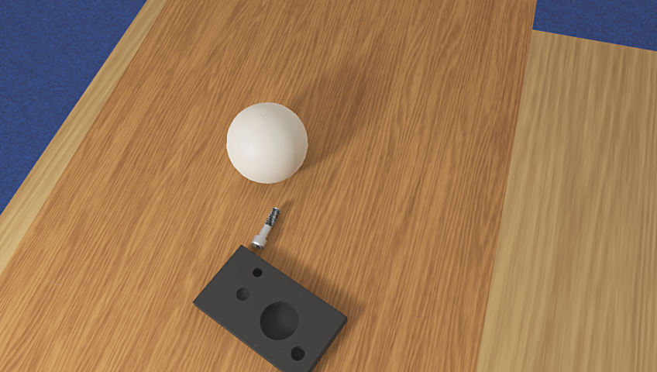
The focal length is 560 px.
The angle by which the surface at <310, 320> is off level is 0°.
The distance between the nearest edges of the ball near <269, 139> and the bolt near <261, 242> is 0.8 inches.
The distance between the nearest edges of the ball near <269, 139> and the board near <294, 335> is 2.1 inches.
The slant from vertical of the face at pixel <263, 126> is 78°.
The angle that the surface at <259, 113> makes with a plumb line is 79°.
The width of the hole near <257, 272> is 0.3 inches.
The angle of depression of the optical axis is 60°.
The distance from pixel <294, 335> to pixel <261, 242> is 3.1 inches.
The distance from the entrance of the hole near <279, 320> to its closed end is 0.4 inches.
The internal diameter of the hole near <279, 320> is 1.1 inches.
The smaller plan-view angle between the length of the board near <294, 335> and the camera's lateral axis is 36°.
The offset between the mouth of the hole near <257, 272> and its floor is 0.4 inches.
